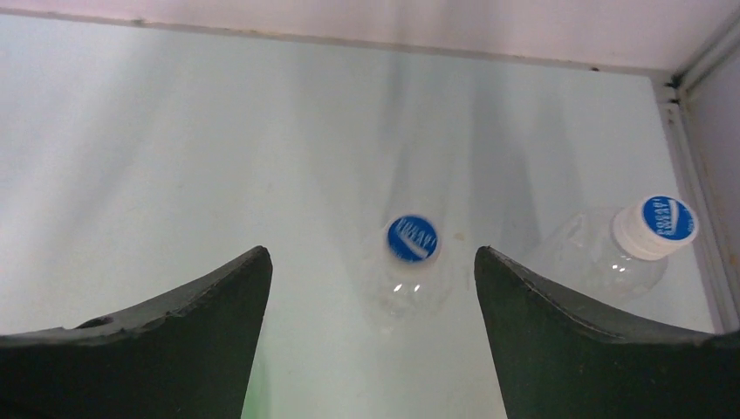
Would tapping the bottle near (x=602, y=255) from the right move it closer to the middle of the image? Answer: yes
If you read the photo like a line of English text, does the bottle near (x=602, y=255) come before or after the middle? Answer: after
